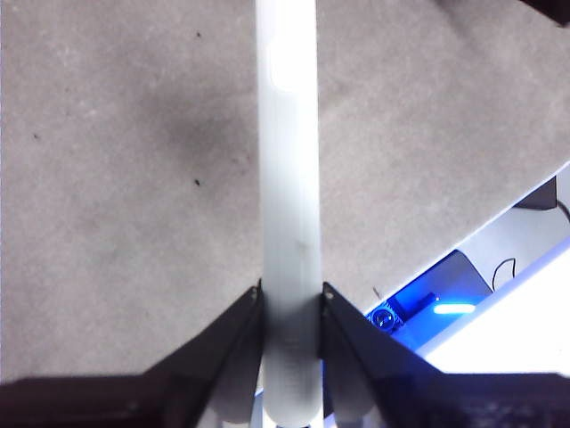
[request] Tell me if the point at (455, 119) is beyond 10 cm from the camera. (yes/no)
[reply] Yes.
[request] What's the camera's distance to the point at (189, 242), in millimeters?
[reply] 300
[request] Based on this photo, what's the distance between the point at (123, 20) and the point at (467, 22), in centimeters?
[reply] 28.2
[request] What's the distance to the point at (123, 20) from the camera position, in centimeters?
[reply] 32.3
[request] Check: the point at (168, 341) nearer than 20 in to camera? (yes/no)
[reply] Yes.
